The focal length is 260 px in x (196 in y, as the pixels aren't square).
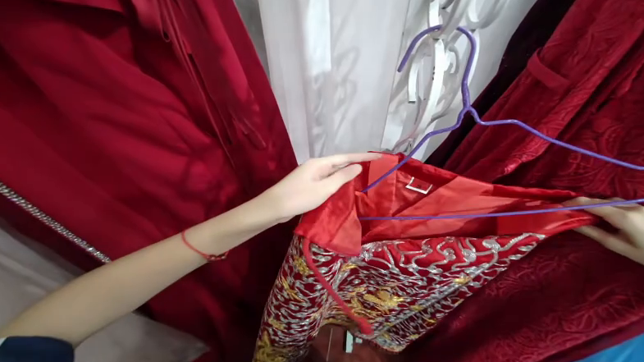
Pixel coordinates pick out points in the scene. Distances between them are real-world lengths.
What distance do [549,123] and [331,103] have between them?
46.1 centimetres

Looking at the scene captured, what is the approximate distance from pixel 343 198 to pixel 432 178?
0.150 metres

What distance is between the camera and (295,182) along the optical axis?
0.239m

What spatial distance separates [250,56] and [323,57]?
0.530 feet

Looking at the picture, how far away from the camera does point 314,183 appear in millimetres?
240

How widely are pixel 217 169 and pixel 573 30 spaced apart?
1.791ft

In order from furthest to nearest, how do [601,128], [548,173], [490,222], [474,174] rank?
[474,174] > [490,222] > [548,173] > [601,128]

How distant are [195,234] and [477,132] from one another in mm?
477

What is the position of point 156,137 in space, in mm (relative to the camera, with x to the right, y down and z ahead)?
(-195, -71, 319)

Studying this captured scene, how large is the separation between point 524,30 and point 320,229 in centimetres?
48.9

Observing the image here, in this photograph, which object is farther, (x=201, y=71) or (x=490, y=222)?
(x=490, y=222)

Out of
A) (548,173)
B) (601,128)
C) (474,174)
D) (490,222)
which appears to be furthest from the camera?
(474,174)

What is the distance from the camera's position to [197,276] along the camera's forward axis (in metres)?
0.655

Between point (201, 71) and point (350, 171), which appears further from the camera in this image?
point (201, 71)

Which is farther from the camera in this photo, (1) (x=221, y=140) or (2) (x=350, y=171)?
(1) (x=221, y=140)

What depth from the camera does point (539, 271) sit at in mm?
392

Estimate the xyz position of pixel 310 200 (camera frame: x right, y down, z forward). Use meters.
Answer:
(-0.009, 0.021, 0.238)

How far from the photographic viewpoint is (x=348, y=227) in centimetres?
25.6

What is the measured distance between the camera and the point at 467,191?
327 millimetres

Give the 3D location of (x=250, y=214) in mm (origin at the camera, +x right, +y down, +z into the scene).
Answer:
(-59, 36, 234)

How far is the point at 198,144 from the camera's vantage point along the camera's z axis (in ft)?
1.184

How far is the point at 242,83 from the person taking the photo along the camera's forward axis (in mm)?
384

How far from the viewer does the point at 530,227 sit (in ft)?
0.956
